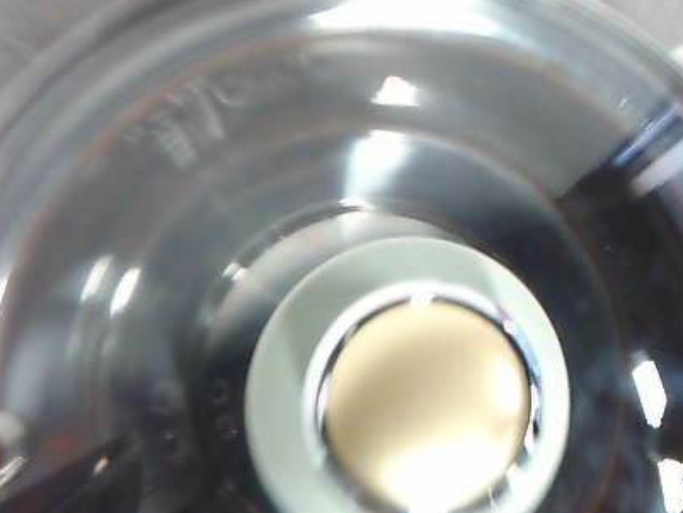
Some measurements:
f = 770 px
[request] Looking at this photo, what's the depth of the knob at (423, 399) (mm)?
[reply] 144 mm.
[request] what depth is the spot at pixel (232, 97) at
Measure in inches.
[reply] 9.7 in.
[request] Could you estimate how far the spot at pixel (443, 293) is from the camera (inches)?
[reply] 5.8 in.
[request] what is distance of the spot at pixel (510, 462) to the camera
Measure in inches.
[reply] 5.6 in.
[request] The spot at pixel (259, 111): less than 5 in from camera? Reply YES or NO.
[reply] NO.
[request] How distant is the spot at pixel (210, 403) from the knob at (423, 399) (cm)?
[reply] 17.0 cm.
